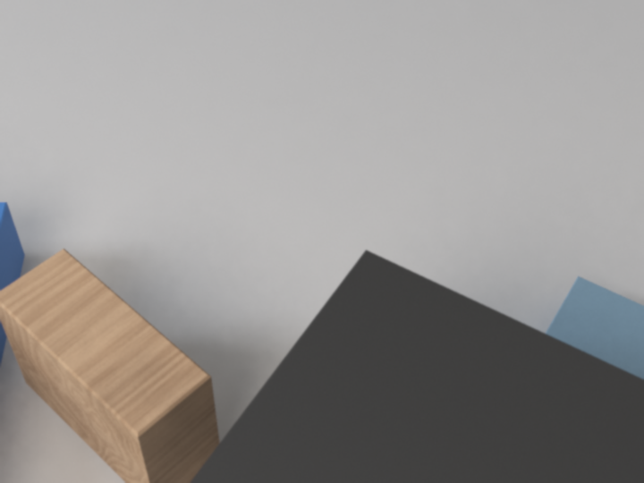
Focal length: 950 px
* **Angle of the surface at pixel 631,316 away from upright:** 90°
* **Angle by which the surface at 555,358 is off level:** 0°
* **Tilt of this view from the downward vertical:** 40°
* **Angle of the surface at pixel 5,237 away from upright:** 0°
